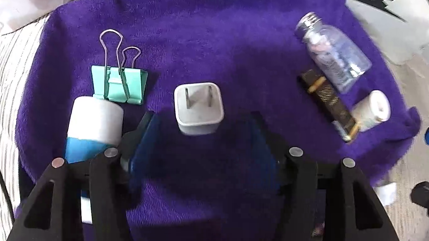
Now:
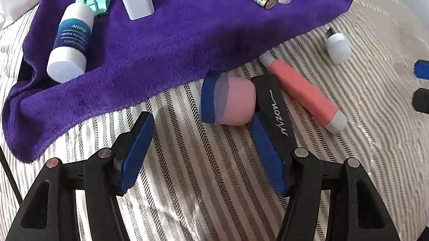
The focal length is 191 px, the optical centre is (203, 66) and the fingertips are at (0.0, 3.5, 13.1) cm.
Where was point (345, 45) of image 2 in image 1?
[393, 197]
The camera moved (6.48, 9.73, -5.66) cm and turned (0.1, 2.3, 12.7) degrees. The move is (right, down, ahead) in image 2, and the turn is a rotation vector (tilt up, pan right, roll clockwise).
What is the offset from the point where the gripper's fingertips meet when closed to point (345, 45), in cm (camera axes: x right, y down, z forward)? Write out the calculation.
Match in image 1: (393, 197)
Lens distortion: too large to triangulate
Depth ≈ 13.6 cm
Right of the camera ≈ 12.8 cm
Down from the camera ≈ -1.9 cm
From the fingertips = (right, down, depth) − fingertips = (12.8, -1.9, 13.6) − (0.0, 3.5, 13.1) = (12.8, -5.4, 0.5) cm
Between the fingers? no
